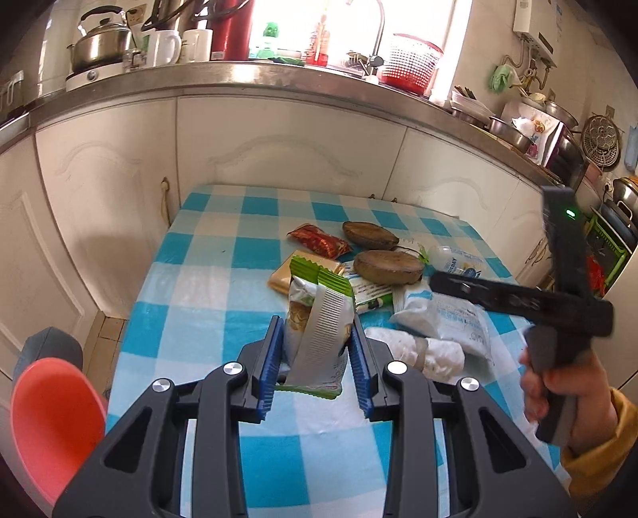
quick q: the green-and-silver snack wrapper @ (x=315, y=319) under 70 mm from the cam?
no
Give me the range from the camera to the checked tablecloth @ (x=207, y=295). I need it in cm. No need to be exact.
22 cm
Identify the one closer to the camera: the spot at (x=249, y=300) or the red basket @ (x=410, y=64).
the spot at (x=249, y=300)
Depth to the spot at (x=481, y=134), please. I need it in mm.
362 mm
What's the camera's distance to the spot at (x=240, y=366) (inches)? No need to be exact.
3 in
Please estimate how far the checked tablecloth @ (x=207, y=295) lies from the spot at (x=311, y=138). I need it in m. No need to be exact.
0.30 m
